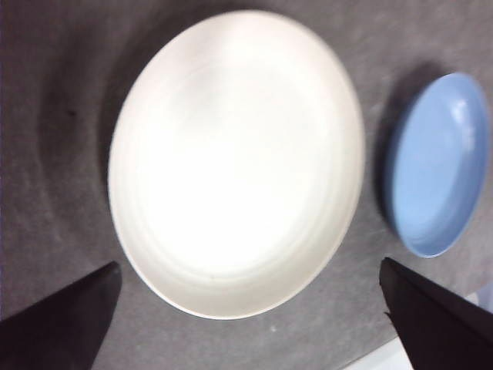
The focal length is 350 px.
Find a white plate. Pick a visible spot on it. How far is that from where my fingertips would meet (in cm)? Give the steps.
Where the fingertips would meet: pixel (255, 269), depth ≈ 12.3 cm
White plate: pixel (235, 157), depth ≈ 25.2 cm
Ahead = object depth − fingertip depth = 25.2 − 12.3 = 12.9 cm
Right of the fingertips ≈ -1.3 cm
Down from the fingertips ≈ -5.0 cm
Straight-line distance = √(ahead² + right² + down²) = √(12.9² + (-1.3)² + (-5.0)²) = 13.9 cm
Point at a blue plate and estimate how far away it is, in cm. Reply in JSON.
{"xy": [443, 165], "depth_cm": 41.4}
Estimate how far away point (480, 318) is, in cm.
8.1
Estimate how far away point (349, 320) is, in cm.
37.0
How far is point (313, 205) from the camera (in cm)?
30.7
